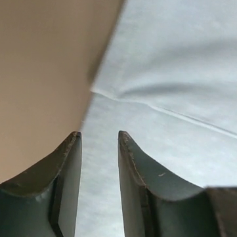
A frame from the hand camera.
Input: how much further forward from the jaw tips to the cloth at (212, 78)
Measure in cm. A rough figure will do. Number only.
Output: 9
Input: Left or right of the gripper: the cloth at (212, 78)?
Output: right
